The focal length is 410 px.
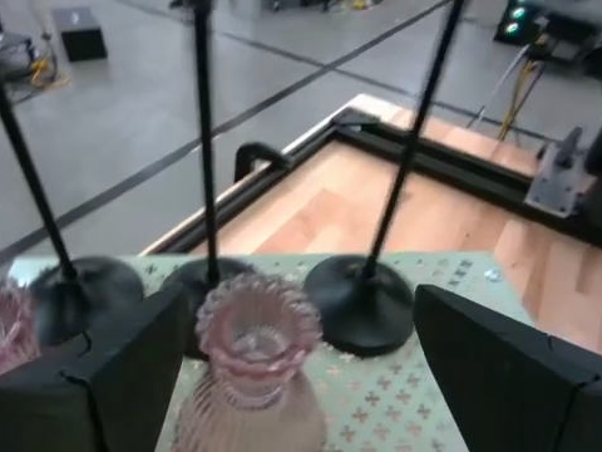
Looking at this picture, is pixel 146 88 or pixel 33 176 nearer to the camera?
pixel 33 176

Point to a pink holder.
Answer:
(248, 358)

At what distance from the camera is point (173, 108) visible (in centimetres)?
242.6

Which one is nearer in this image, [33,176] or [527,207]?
[33,176]

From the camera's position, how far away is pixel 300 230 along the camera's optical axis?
0.484 meters

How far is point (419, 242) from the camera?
492 mm

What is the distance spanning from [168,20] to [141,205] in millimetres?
2488

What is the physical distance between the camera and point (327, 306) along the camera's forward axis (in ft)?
0.740

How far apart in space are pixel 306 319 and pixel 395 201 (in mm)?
86

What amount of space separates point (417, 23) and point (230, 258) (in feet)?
14.193

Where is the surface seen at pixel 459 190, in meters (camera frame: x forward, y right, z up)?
(0.576, 0.216, 0.049)

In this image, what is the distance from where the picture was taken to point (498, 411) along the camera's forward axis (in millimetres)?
78

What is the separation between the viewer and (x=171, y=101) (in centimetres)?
248.9

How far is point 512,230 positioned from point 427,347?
482 mm

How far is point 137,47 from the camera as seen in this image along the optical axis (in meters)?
3.055

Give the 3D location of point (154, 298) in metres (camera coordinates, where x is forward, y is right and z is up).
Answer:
(0.093, -0.034, -0.017)

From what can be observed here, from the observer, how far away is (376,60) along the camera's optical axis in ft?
10.631

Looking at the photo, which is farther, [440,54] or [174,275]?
[174,275]
